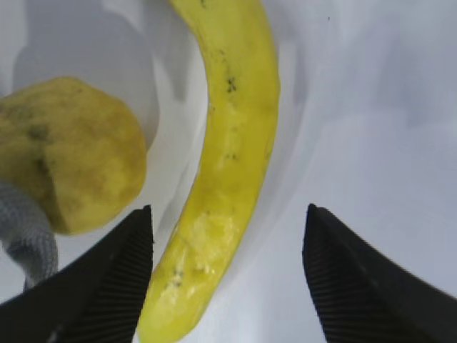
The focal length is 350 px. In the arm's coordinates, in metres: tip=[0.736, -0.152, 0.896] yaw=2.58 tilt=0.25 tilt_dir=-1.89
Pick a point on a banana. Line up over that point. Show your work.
Banana: pixel (224, 157)
Where the gripper would land: (230, 193)
Offset right in the picture ~ -0.003 m
Offset up in the picture ~ 0.018 m
Picture right, in the arm's axes = (cos(yaw), sin(yaw)) = (cos(2.58), sin(2.58)) = (-0.846, 0.533)
Picture up, in the arm's axes = (-sin(yaw), cos(yaw)) = (-0.533, -0.846)
Move = offset right * picture right + offset up * picture up = -0.003 * (-0.846, 0.533) + 0.018 * (-0.533, -0.846) = (-0.007, -0.017) m
Goal = tip + move = (0.736, -0.152) + (-0.007, -0.017) = (0.729, -0.169) m
Length of the move = sqrt((-0.007)**2 + (-0.017)**2) = 0.018 m
Already lined up (within 0.02 m)? 0.018 < 0.02, so yes
